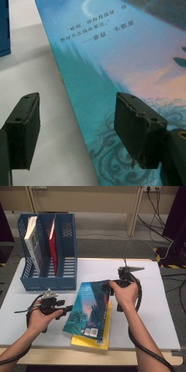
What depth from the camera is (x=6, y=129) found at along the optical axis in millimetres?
62

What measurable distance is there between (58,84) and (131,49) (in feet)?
0.280

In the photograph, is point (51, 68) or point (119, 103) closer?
point (119, 103)

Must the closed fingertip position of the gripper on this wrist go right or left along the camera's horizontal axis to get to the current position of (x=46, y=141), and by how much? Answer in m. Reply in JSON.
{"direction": "left", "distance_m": 0.033}

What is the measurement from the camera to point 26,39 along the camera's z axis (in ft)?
0.709

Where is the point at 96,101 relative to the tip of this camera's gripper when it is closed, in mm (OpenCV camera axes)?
(12, 1, 43)

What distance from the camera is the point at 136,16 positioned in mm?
162

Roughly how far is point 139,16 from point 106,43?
0.037 meters

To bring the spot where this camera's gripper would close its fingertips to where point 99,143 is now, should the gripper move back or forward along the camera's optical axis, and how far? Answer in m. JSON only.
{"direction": "forward", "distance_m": 0.034}

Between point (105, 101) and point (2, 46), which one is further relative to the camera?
point (2, 46)

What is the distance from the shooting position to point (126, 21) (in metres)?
0.162

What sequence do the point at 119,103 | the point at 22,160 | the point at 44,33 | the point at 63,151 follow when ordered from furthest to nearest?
the point at 44,33 → the point at 63,151 → the point at 119,103 → the point at 22,160

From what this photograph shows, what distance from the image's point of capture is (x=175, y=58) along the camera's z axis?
0.155 m

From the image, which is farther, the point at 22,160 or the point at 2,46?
the point at 2,46

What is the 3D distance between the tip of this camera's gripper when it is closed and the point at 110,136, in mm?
52

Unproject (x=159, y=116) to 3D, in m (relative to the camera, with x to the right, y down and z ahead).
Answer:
(0.029, 0.011, 0.081)

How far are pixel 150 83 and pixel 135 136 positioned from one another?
82 mm

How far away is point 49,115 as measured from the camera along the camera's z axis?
6.46 inches

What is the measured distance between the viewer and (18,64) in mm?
187

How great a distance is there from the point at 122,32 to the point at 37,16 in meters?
0.163

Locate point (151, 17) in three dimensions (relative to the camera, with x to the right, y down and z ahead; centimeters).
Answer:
(5.1, -6.8, 16.1)

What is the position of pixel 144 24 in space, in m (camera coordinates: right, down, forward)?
(0.045, -0.062, 0.161)

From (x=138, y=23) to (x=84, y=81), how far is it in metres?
0.072

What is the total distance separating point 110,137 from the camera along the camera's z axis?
147 millimetres

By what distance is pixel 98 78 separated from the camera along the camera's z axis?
159 mm

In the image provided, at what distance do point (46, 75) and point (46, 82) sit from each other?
0.011m

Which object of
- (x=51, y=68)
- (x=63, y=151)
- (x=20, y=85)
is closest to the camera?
(x=63, y=151)
